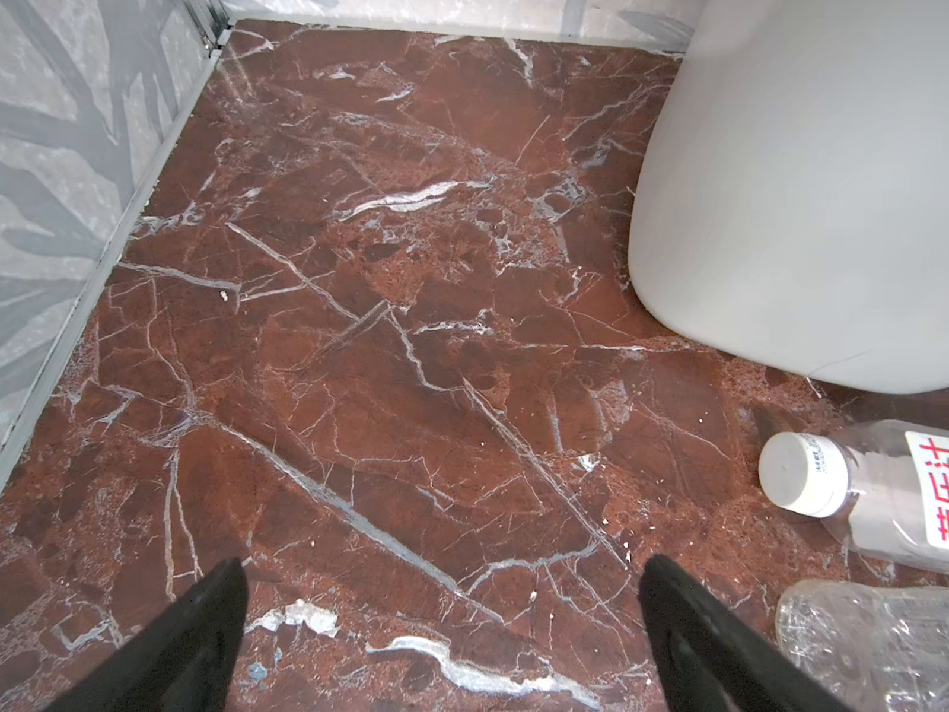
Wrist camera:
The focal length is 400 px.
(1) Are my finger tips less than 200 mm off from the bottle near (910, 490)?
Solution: no
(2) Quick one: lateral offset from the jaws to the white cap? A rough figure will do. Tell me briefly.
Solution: Roughly 186 mm to the right for the white cap.
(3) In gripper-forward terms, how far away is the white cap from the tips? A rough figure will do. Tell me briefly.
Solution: That'd be 94 mm.
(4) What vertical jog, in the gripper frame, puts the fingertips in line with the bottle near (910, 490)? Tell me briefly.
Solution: Move 54 mm down.
